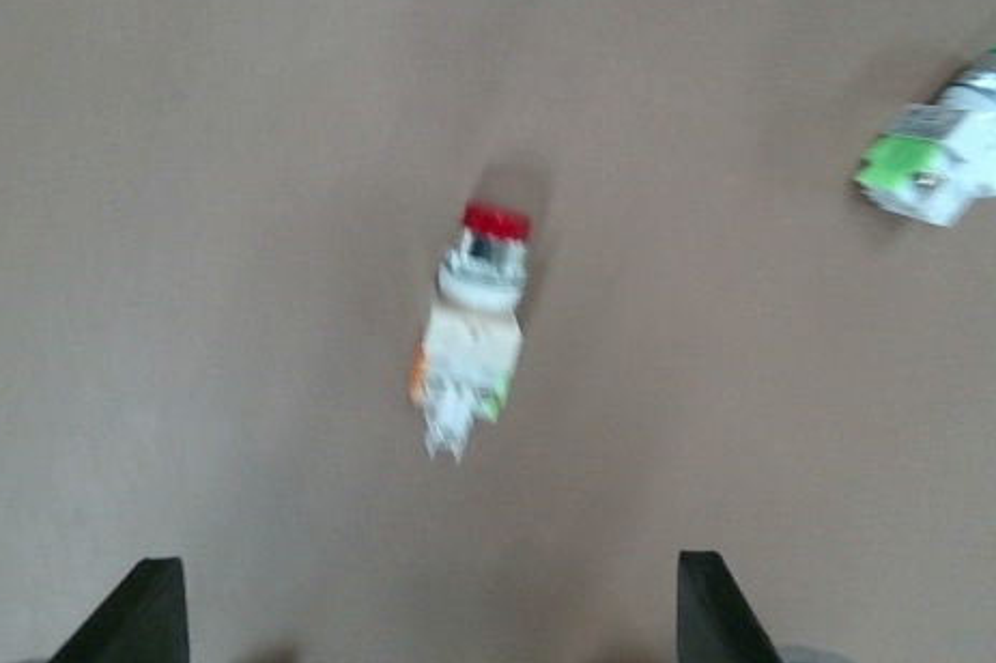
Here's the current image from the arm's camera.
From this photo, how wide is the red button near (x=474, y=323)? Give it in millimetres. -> approx. 33 millimetres
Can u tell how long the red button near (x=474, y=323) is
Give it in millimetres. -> approx. 87 millimetres
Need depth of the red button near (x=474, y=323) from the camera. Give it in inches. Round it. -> approx. 11 inches
